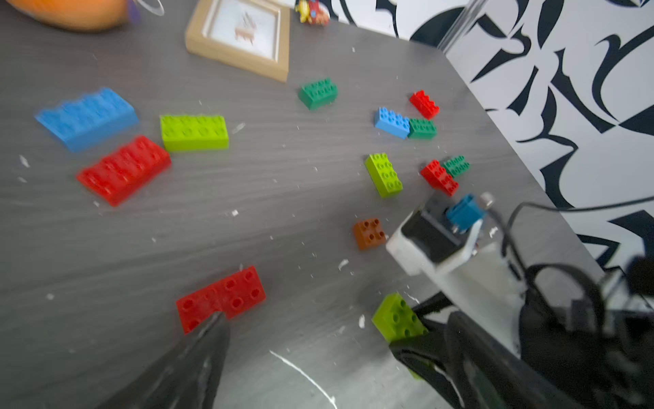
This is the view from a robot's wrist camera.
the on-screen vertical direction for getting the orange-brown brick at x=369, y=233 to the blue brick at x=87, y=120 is up
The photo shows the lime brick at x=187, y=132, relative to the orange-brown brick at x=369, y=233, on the left.
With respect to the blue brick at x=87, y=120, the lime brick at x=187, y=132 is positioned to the right in the frame.
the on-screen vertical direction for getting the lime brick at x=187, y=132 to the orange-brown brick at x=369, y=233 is down
